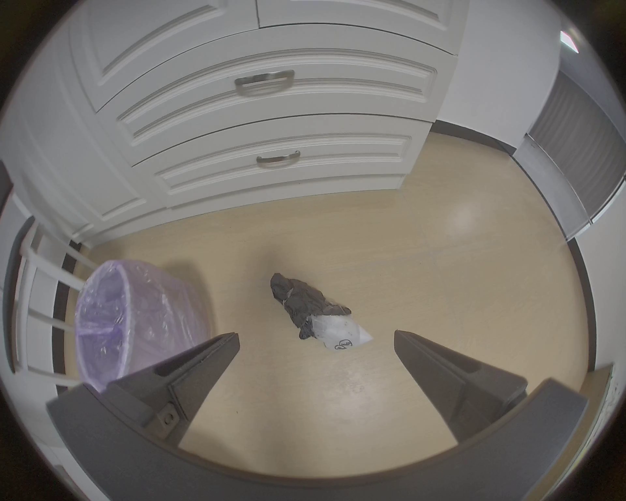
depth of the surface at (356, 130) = 34 cm.
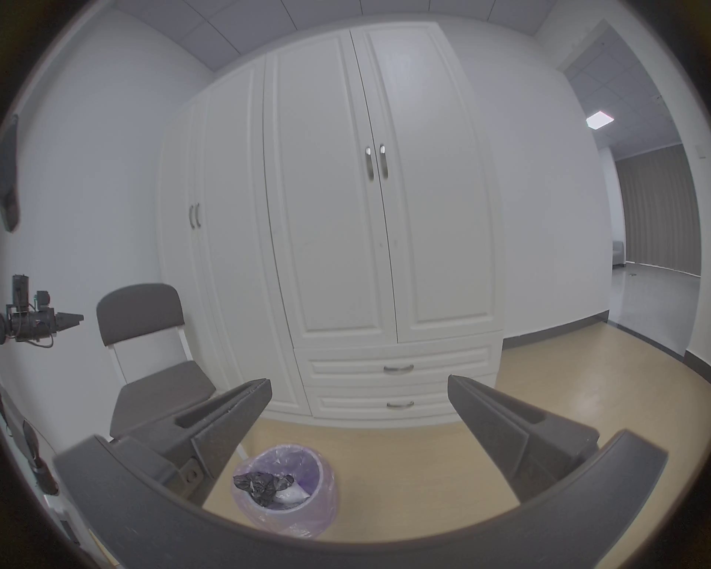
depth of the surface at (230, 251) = 67 cm.
